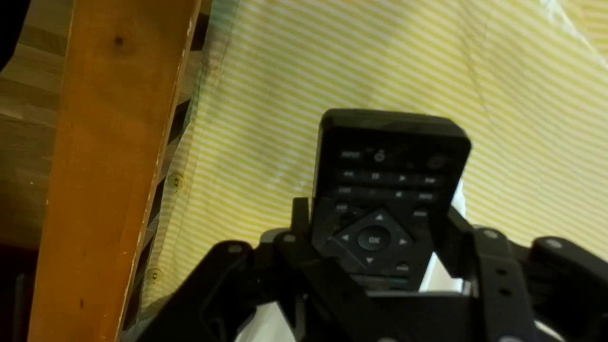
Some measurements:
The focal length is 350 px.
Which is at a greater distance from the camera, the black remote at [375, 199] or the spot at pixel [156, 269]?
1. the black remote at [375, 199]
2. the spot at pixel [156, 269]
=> 2
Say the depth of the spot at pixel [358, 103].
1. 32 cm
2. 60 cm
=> 1
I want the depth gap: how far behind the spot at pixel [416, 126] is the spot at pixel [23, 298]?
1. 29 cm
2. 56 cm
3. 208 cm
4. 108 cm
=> 4
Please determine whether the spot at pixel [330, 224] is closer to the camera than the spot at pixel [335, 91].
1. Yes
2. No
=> 1
